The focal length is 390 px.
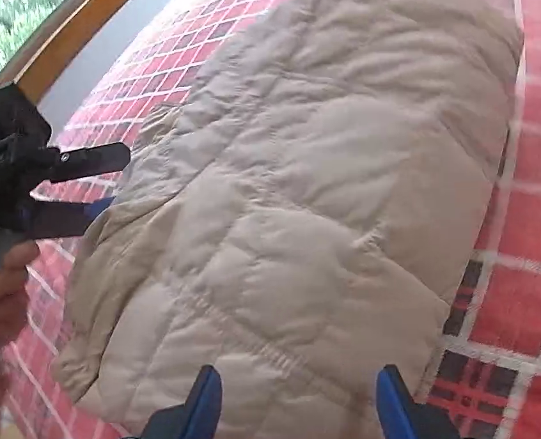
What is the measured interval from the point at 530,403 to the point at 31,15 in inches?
69.84

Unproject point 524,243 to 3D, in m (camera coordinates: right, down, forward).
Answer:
(0.142, 0.008, 0.189)

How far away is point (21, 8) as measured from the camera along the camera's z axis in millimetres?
1155

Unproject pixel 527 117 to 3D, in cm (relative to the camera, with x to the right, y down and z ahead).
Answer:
(17.7, -8.0, 22.9)

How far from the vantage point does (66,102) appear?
1300 millimetres

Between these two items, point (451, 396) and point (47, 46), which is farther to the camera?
point (47, 46)

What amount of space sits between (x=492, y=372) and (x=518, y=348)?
0.019 meters

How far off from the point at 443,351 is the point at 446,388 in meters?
0.020

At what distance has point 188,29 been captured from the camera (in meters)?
0.647

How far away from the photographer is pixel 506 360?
16.2 cm

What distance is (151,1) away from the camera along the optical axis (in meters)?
1.469

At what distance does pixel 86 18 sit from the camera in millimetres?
1287

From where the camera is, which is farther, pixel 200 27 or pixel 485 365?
pixel 200 27

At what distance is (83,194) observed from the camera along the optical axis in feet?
1.654

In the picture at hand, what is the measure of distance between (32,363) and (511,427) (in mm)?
476

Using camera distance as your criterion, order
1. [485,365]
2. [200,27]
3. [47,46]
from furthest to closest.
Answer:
[47,46]
[200,27]
[485,365]

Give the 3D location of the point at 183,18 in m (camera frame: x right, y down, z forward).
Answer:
(-0.180, -0.412, 0.709)

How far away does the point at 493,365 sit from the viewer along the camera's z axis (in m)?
0.164

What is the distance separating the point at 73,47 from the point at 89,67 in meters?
0.112

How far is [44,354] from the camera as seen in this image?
375 millimetres

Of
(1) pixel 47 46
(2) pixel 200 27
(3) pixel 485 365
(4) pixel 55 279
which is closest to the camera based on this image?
(3) pixel 485 365

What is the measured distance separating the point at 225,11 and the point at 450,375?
63.6 cm
